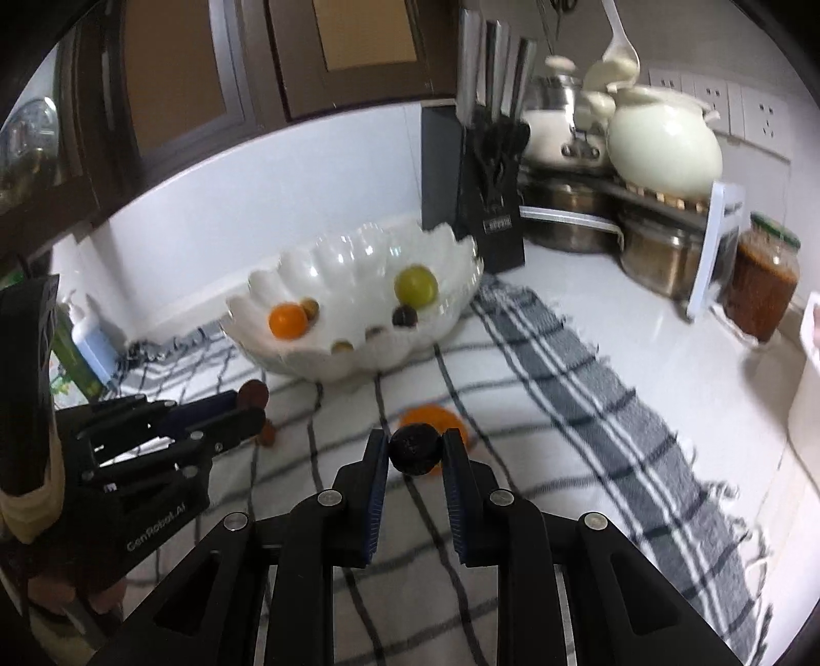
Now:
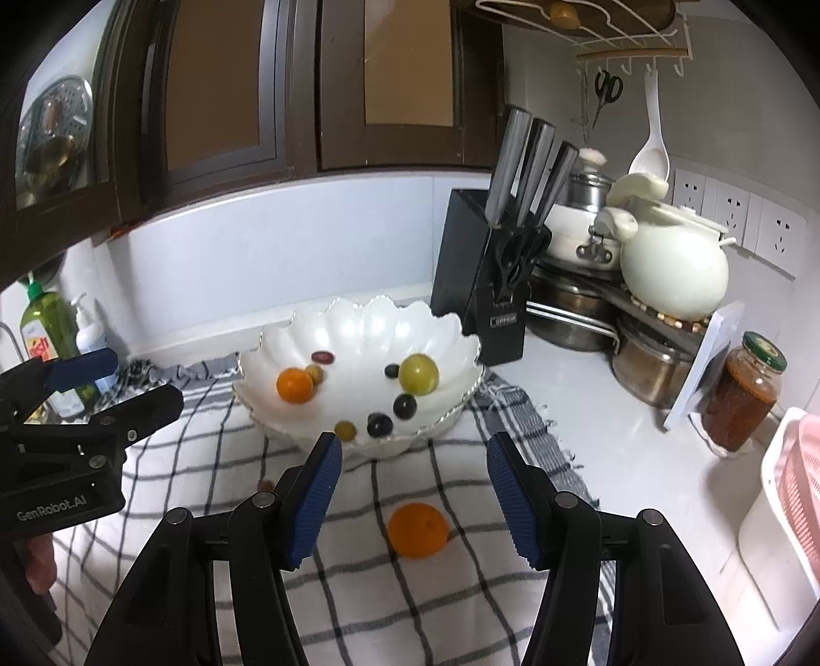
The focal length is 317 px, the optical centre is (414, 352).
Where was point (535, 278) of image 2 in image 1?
[525, 186]
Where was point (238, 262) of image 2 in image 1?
[219, 220]
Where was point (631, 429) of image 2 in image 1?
[654, 324]
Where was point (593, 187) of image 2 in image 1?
[566, 88]
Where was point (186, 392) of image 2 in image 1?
[184, 359]
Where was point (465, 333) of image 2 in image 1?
[459, 239]
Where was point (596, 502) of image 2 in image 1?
[631, 394]
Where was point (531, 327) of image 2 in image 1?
[530, 237]
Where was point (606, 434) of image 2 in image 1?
[628, 326]
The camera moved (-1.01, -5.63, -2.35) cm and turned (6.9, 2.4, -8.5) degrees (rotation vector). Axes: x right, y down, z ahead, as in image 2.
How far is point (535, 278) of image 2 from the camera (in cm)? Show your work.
Match in image 1: (525, 186)
Lens distortion: too large to triangulate
Estimated depth ≈ 45.1 cm
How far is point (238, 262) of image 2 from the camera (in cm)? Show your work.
Match in image 1: (219, 220)
Lens distortion: too large to triangulate
Estimated depth ≈ 40.8 cm
